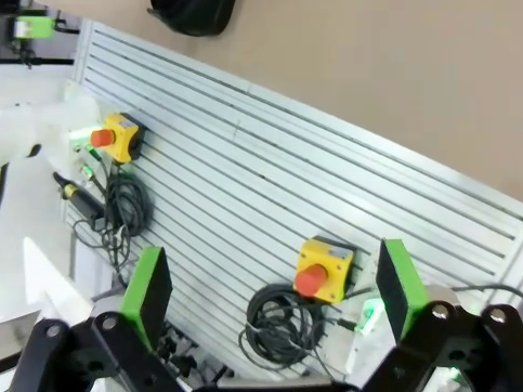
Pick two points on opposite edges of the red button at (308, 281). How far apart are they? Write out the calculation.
True size ≈ 4.9 cm
Endpoints: (298, 292), (323, 267)
Size in the image = √((323 - 298)² + (292 - 267)²) = 35 px
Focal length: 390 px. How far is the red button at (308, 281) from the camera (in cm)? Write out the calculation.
Distance = focal length × true size / size in the image = 390 × 4.9 / 35 = 54.6 cm
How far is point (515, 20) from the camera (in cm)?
31.8
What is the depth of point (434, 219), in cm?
51.5
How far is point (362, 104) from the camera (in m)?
0.414
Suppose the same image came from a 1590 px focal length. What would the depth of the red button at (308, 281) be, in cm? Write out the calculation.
Distance = focal length × true size / size in the image = 1590 × 4.9 / 35 = 222.6 cm
